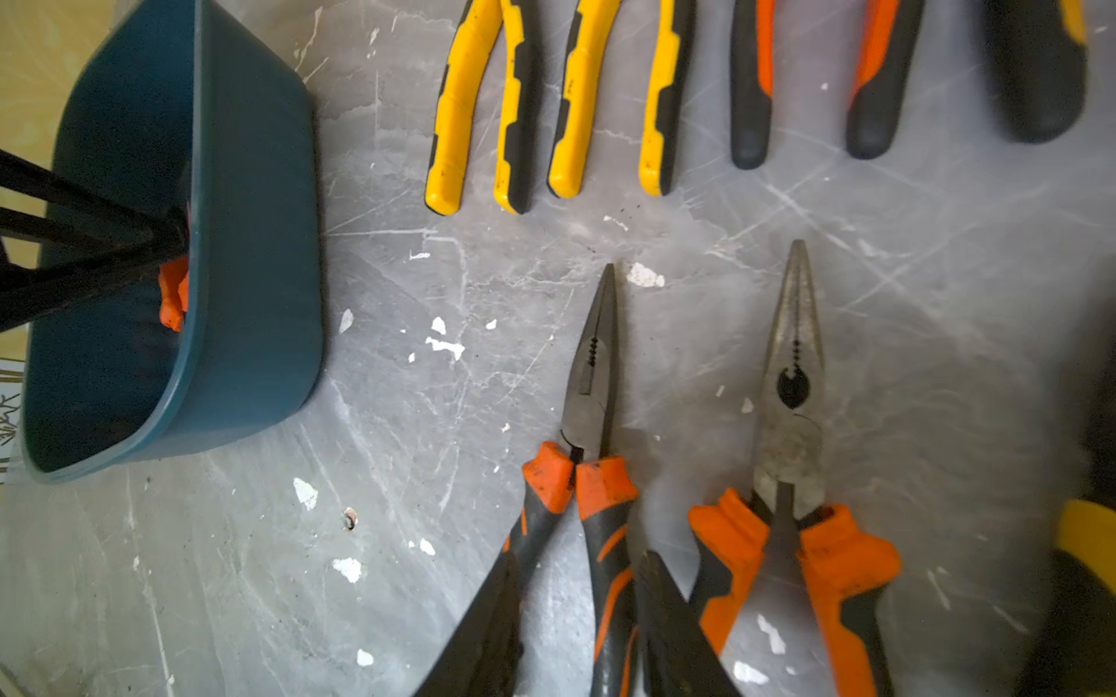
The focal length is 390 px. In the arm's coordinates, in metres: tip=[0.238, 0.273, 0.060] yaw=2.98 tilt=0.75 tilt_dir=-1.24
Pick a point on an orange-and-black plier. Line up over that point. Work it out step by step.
Orange-and-black plier: at (571, 468)
Spot straight below the gripper: (616, 537)
Offset right in the image ≈ -0.017 m
Offset up in the image ≈ 0.019 m
Image right, in the arm's axes = (cos(yaw), sin(yaw)) = (cos(2.98), sin(2.98)) = (-0.987, 0.161)
Image up, in the arm's axes = (-sin(yaw), cos(yaw)) = (-0.161, -0.987)
Move = offset right × image right + offset up × image up = -0.017 × (-0.987, 0.161) + 0.019 × (-0.161, -0.987) = (0.014, -0.021) m
New position = tip + move = (0.238, 0.273) + (0.014, -0.021) = (0.252, 0.252) m
Length of the move = √(0.014² + (-0.021)²) = 0.025 m
Lined up before the move (within 0.02 m)? 0.025 ≥ 0.02, so no
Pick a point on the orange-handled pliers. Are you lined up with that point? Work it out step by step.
Orange-handled pliers: at (850, 562)
Spot straight below the gripper: (616, 537)
Offset right in the image ≈ 0.063 m
Offset up in the image ≈ 0.001 m
Image right, in the arm's axes = (cos(yaw), sin(yaw)) = (cos(2.98), sin(2.98)) = (-0.987, 0.161)
Image up, in the arm's axes = (-sin(yaw), cos(yaw)) = (-0.161, -0.987)
Move = offset right × image right + offset up × image up = 0.063 × (-0.987, 0.161) + 0.001 × (-0.161, -0.987) = (-0.062, 0.009) m
New position = tip + move = (0.238, 0.273) + (-0.062, 0.009) = (0.176, 0.282) m
Length of the move = √((-0.062)² + 0.009²) = 0.063 m
Lined up (within 0.02 m)? 0.063 ≥ 0.02, so no
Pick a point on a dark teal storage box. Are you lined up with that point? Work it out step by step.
Dark teal storage box: at (183, 383)
Spot straight below the gripper: (616, 537)
Offset right in the image ≈ -0.161 m
Offset up in the image ≈ 0.048 m
Image right, in the arm's axes = (cos(yaw), sin(yaw)) = (cos(2.98), sin(2.98)) = (-0.987, 0.161)
Image up, in the arm's axes = (-sin(yaw), cos(yaw)) = (-0.161, -0.987)
Move = offset right × image right + offset up × image up = -0.161 × (-0.987, 0.161) + 0.048 × (-0.161, -0.987) = (0.151, -0.073) m
New position = tip + move = (0.238, 0.273) + (0.151, -0.073) = (0.389, 0.200) m
Length of the move = √(0.151² + (-0.073)²) = 0.168 m
Lined up (within 0.02 m)? 0.168 ≥ 0.02, so no
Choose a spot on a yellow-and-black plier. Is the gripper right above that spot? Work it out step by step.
Yellow-and-black plier: at (513, 190)
Spot straight below the gripper: (616, 537)
Offset right in the image ≈ -0.044 m
Offset up in the image ≈ 0.126 m
Image right, in the arm's axes = (cos(yaw), sin(yaw)) = (cos(2.98), sin(2.98)) = (-0.987, 0.161)
Image up, in the arm's axes = (-sin(yaw), cos(yaw)) = (-0.161, -0.987)
Move = offset right × image right + offset up × image up = -0.044 × (-0.987, 0.161) + 0.126 × (-0.161, -0.987) = (0.023, -0.131) m
New position = tip + move = (0.238, 0.273) + (0.023, -0.131) = (0.261, 0.142) m
Length of the move = √(0.023² + (-0.131)²) = 0.133 m
Lined up (within 0.02 m)? 0.133 ≥ 0.02, so no
